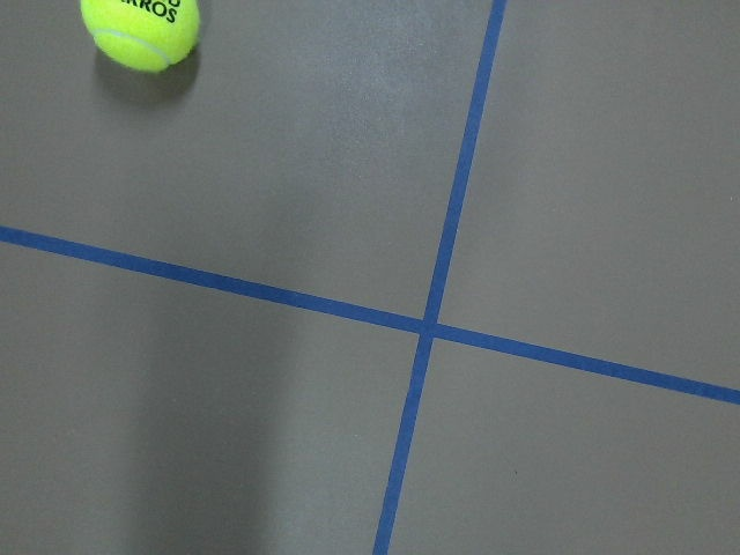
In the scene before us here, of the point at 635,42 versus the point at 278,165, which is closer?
the point at 278,165

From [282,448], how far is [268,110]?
9.13 inches

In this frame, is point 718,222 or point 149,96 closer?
point 149,96

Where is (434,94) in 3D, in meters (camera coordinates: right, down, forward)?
(0.047, -0.130, 0.382)

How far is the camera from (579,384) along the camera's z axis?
38.2cm

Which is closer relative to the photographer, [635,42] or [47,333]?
[47,333]

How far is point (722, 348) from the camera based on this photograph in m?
0.393

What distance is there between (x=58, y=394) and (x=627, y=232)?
410 millimetres

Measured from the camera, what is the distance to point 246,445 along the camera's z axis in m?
0.360

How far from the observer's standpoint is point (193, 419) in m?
0.358

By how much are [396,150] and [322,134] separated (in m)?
0.053

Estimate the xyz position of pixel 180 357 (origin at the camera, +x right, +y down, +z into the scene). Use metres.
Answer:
(-0.126, 0.055, 0.360)

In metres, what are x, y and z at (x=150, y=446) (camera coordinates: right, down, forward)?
(-0.144, 0.113, 0.355)

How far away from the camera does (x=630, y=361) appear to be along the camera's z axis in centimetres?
38.6

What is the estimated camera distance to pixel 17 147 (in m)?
0.356

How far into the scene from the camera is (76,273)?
356mm

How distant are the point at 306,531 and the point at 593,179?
31.9 cm

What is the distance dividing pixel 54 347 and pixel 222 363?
109 millimetres

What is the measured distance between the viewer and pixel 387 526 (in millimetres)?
366

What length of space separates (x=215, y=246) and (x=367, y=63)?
167mm

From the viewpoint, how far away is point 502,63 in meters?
0.388
